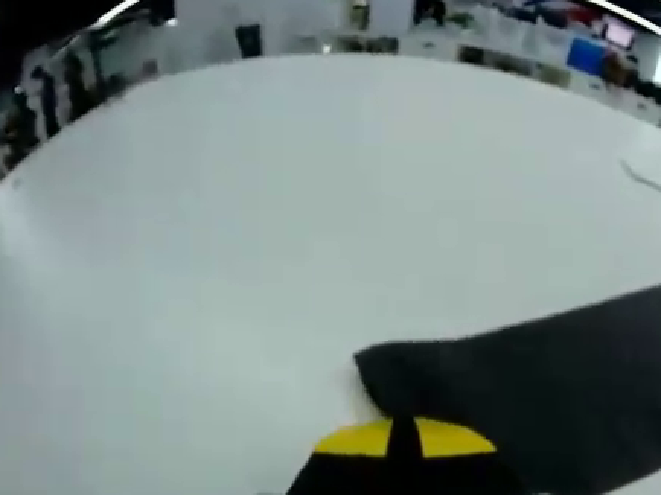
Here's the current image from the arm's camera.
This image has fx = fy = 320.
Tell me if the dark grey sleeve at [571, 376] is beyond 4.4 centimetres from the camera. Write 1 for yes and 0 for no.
1

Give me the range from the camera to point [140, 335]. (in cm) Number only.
15.5

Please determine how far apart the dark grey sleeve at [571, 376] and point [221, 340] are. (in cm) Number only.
16.9

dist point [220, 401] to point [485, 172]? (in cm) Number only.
26.1

